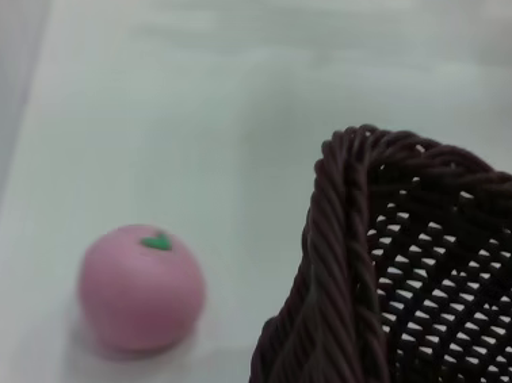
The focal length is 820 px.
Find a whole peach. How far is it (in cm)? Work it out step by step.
Position in the image: (142, 288)
Opposite edges: (128, 226), (154, 353)
Span in the image = √((154 − 128)² + (353 − 226)²) = 130 px
True span ≈ 6.8 cm
Distance = focal length × true span ÷ span in the image = 820 × 6.8 ÷ 130 = 42.9 cm
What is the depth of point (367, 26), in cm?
59.4
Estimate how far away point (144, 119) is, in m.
0.553
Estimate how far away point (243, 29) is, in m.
0.612
